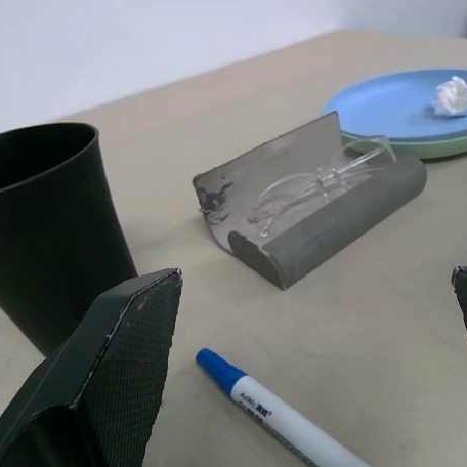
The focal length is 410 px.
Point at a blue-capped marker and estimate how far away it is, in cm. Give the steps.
Pixel: (320, 451)
Opposite edges: (283, 443), (302, 417)
Size in pixels = √((302 - 283)² + (443 - 417)²) = 32 px
Real size ≈ 1.3 cm
Depth = focal length × real size / size in pixels = 410 × 1.3 / 32 = 16.7 cm
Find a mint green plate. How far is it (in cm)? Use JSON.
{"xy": [438, 149], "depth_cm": 34.9}
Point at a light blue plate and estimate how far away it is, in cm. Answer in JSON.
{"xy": [390, 107], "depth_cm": 45.7}
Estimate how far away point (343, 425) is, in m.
0.17
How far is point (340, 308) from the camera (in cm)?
23.3
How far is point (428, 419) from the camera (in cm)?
17.2
